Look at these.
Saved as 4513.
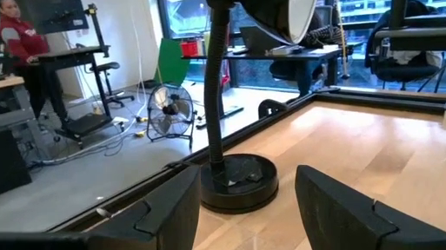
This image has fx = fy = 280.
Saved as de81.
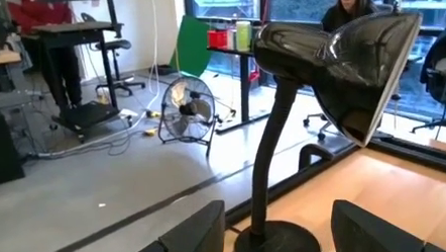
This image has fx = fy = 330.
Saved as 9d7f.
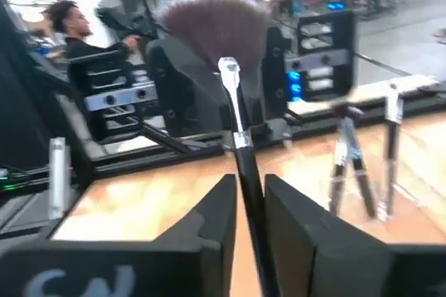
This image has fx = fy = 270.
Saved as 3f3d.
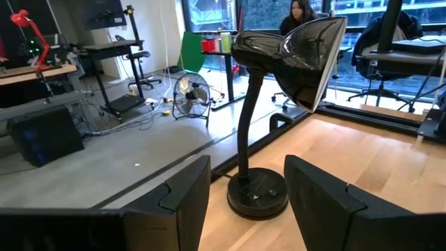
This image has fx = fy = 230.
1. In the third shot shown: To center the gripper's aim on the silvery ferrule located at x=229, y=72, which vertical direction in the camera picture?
up
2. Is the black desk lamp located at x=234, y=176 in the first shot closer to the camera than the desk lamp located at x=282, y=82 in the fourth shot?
no
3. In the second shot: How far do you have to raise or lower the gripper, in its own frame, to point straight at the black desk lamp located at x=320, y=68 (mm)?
31 mm up
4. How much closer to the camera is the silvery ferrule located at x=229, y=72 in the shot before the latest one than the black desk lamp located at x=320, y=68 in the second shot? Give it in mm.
210 mm
